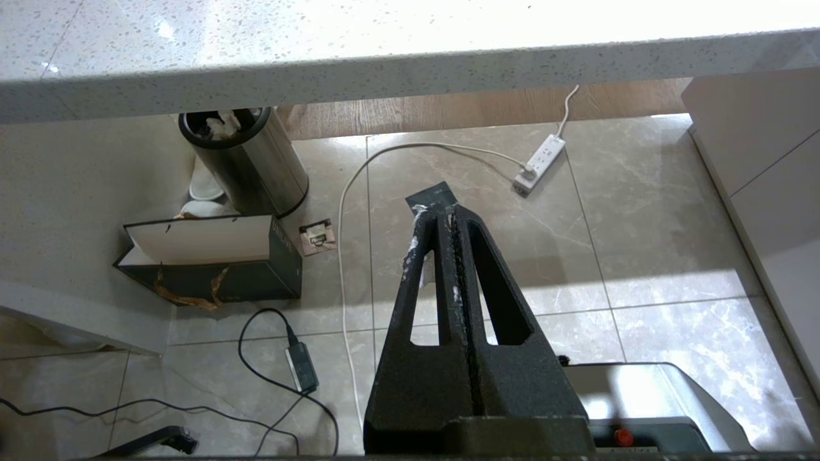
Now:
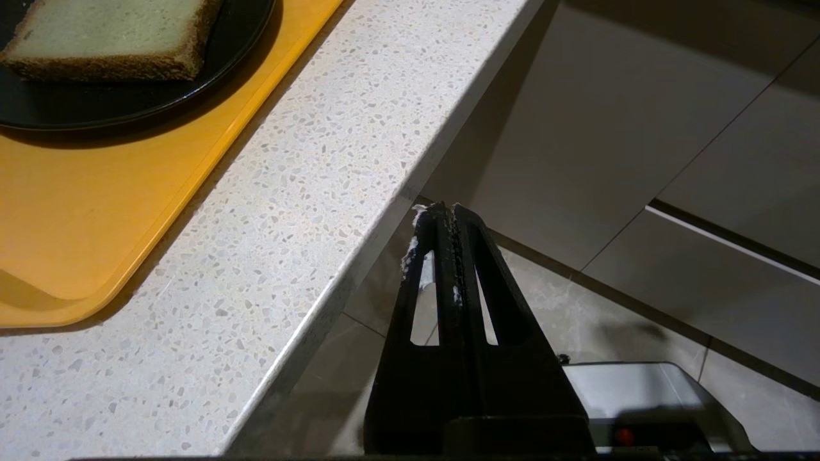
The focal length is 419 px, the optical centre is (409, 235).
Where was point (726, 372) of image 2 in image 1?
out of view
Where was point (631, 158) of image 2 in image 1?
out of view
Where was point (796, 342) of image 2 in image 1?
out of view
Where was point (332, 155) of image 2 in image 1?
out of view
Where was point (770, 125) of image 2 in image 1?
out of view
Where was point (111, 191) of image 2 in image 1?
out of view
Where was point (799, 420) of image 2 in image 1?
out of view
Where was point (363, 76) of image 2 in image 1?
out of view
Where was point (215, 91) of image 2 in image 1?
out of view
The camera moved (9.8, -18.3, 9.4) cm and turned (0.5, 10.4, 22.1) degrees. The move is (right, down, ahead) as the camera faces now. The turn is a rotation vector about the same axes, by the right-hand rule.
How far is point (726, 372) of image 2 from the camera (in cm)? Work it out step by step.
Same point in image 1: out of view, so can't triangulate
Depth by eye: about 96.3 cm
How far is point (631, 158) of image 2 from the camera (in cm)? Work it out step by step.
Same point in image 1: out of view, so can't triangulate
Depth by eye: about 63.2 cm
